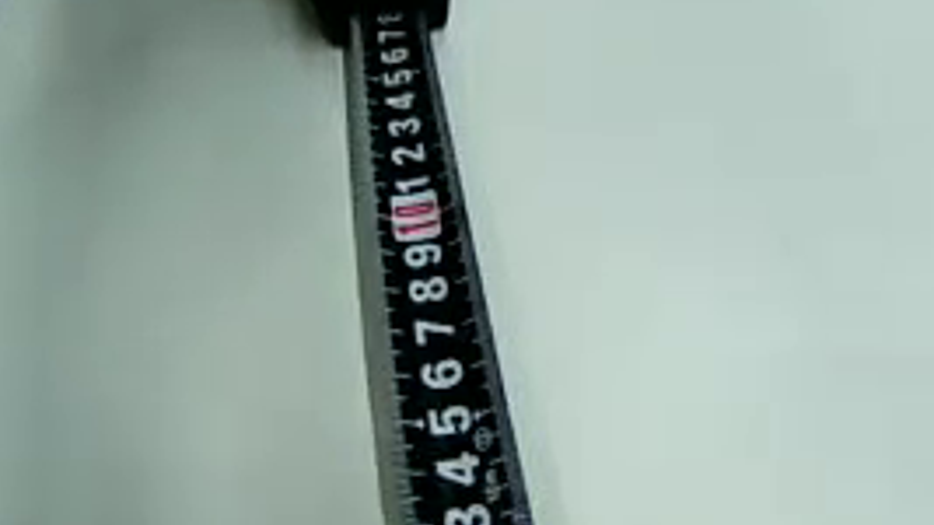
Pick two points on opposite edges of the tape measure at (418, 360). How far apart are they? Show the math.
True span ≈ 2.5 cm
Edge pixels: (370, 371), (490, 344)
Apparent span = √((490 − 370)² + (371 − 344)²) = 123 px
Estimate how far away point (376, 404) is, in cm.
15.1
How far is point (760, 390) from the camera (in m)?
0.151
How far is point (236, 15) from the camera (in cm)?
23.7
